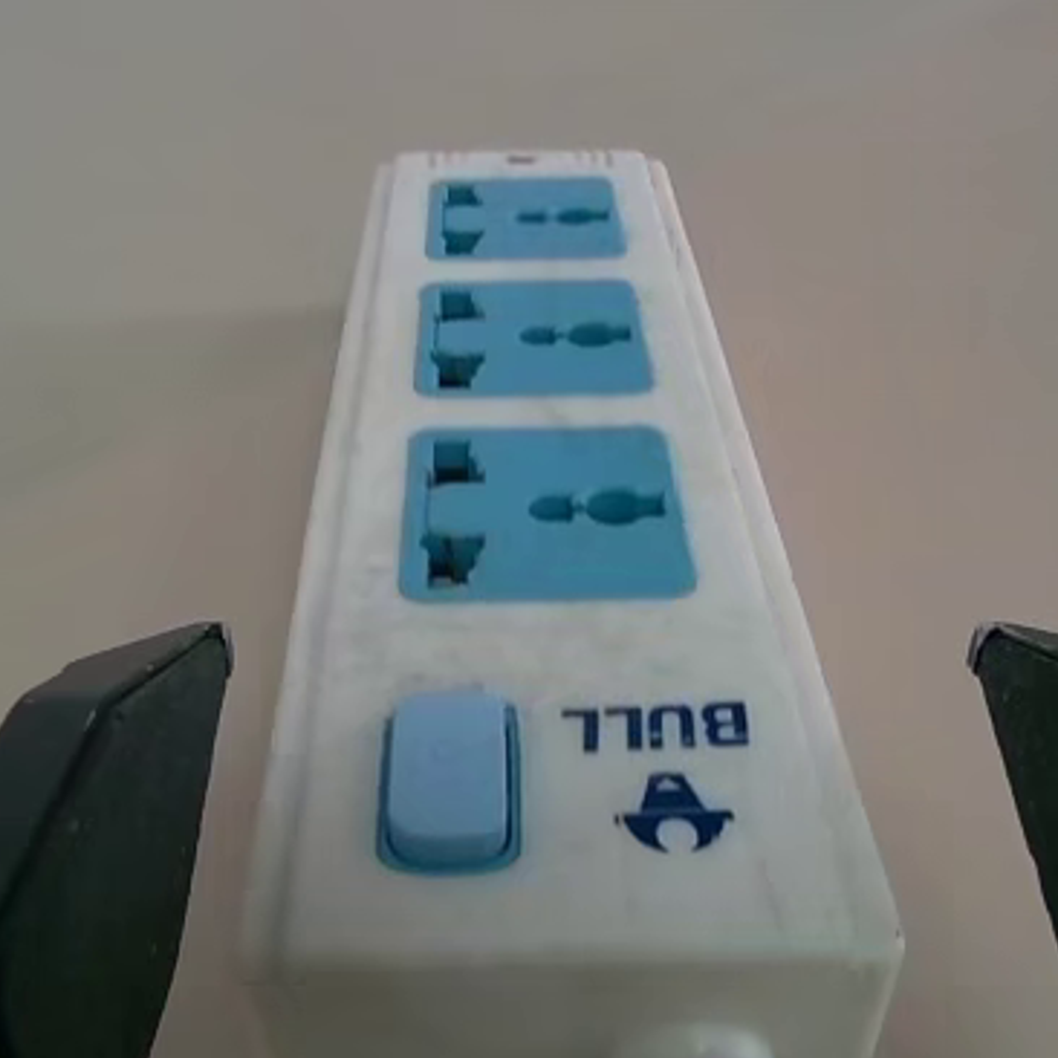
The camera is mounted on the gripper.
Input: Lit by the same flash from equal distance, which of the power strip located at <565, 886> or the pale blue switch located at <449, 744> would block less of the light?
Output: the pale blue switch
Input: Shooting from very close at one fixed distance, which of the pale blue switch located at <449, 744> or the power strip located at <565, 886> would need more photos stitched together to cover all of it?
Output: the power strip
